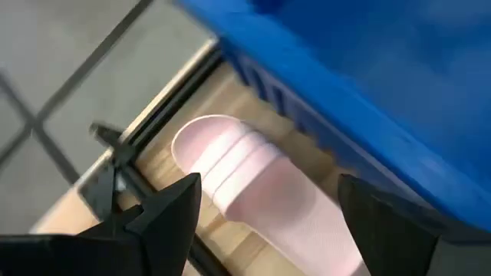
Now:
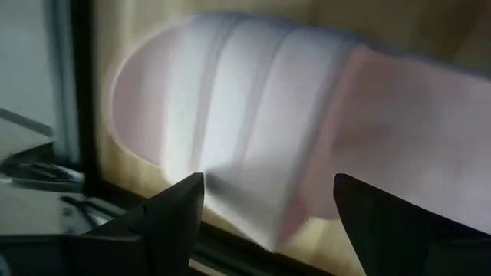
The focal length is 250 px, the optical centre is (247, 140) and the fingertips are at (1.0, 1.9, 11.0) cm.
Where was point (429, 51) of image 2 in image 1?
[312, 174]
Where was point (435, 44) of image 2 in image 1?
[315, 173]
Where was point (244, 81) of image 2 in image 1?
[242, 154]
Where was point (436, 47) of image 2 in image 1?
[315, 174]
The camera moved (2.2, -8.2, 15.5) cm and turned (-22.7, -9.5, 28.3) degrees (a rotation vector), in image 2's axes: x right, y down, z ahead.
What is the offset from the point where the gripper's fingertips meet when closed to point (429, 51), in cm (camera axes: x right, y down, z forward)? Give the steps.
Same point in image 1: (312, 174)
Lens distortion: small
With the camera's turn undone = (312, 174) rotated by (22.7, 9.5, -28.3) degrees = (346, 25)
Parallax in x = 346 − 429 = -83 px
Pixels from centre = 346 − 247 = 99 px
Depth = (focal length × move right − pixels from centre × move ahead) / parallax = (250 × 2.2 − 99 × 15.5) / (-83) = (550 − 1534.5) / (-83) = -984.5 / (-83) = 11.9 cm
Right of the camera = (x − centre x) × depth / focal length = (429 − 247) × 11.9 / 250 = 8.7 cm
Down from the camera = (y − centre y) × depth / focal length = (51 − 140) × 11.9 / 250 = -4.2 cm
Offset = (right, down, depth) − fingertips = (8.7, -4.2, 11.9) − (1.0, 1.9, 11.0) = (7.7, -6.1, 0.9) cm
Between the fingers? no
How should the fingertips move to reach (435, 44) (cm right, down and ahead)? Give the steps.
Same point in image 1: (315, 173)
Lens distortion: small
With the camera's turn undone = (315, 173) rotated by (22.7, 9.5, -28.3) degrees = (349, 22)
Parallax in x = 349 − 435 = -86 px
Pixels from centre = 349 − 247 = 102 px
Depth = (focal length × move right − pixels from centre × move ahead) / parallax = (250 × 2.2 − 102 × 15.5) / (-86) = (550 − 1581) / (-86) = -1031 / (-86) = 12.0 cm
Right of the camera ≈ 9.2 cm
Down from the camera ≈ -4.7 cm
Offset = (right, down, depth) − fingertips = (9.2, -4.7, 12.0) − (1.0, 1.9, 11.0) = (8.2, -6.6, 1.0) cm
Between the fingers? no
